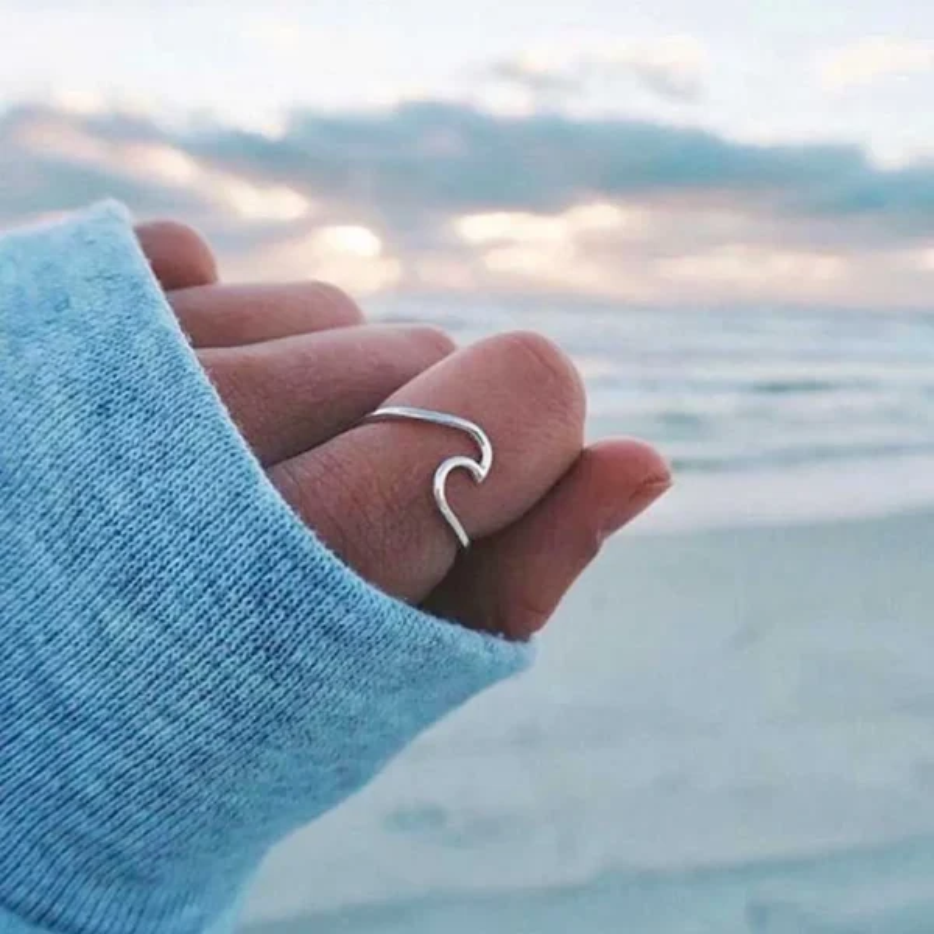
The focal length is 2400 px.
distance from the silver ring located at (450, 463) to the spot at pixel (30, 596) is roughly 53 mm
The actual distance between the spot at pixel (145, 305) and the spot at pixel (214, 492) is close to 32 mm.
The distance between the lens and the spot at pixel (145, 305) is 298 mm.
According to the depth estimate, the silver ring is 294 mm from the camera.
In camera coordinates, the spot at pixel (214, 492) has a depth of 279 mm.
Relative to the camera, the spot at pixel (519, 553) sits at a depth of 305 mm.
